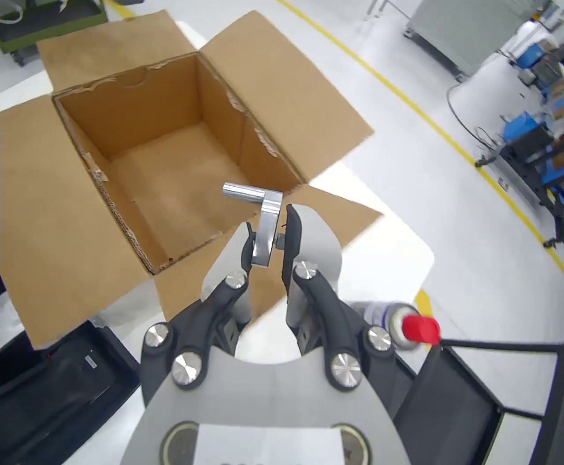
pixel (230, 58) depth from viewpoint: 0.339 meters
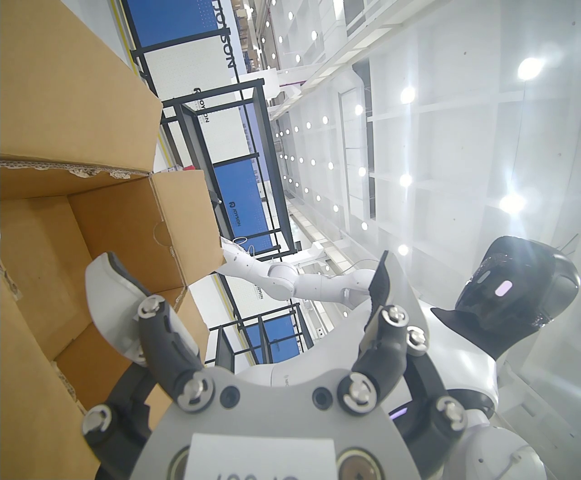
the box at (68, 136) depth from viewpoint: 0.179 meters
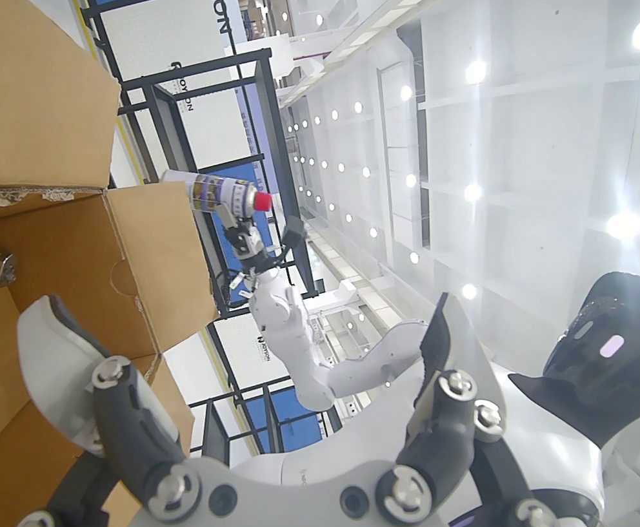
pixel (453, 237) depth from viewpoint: 6.120 meters
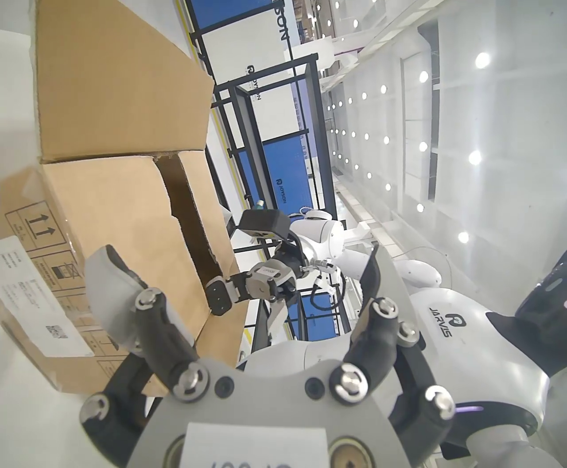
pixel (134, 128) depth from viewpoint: 0.200 meters
